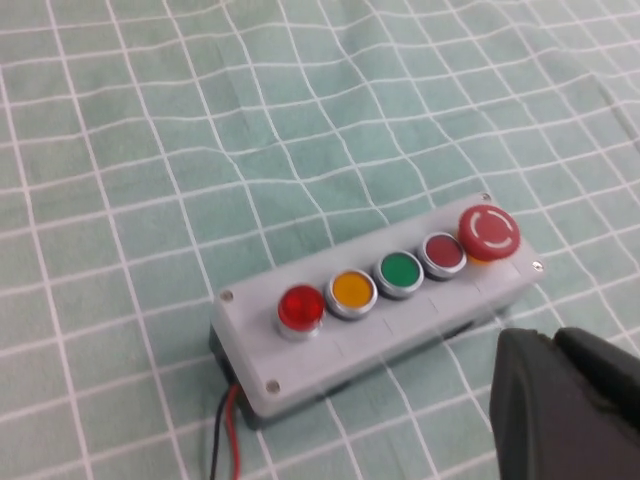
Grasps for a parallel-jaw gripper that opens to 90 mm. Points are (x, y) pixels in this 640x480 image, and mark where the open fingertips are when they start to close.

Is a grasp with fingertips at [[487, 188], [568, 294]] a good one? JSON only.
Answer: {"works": false, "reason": "slips"}

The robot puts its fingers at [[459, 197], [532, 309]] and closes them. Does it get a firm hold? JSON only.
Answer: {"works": false, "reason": "slips"}

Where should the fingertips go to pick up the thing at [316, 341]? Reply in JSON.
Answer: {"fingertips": [[349, 238], [426, 357]]}

